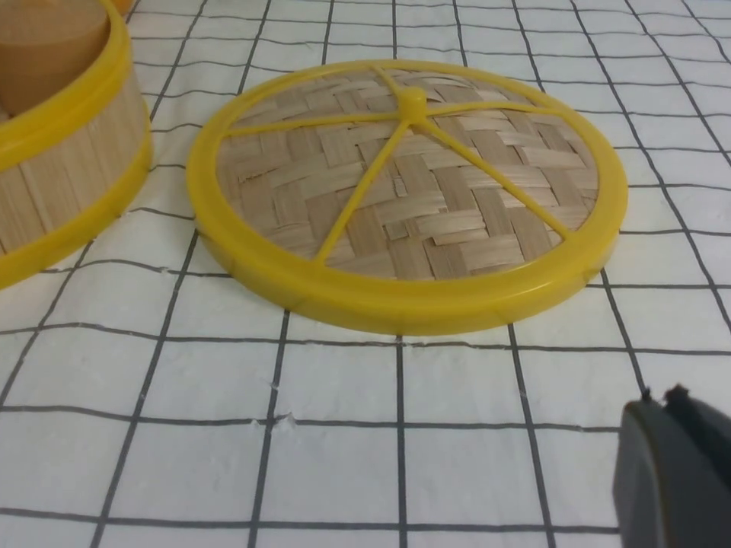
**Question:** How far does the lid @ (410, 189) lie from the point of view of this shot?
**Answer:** About 31.2 centimetres

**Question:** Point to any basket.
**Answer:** (6, 189)

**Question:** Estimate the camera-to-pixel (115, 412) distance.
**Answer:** About 25.8 centimetres

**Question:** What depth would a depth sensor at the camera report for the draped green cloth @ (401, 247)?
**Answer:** No draped green cloth in view

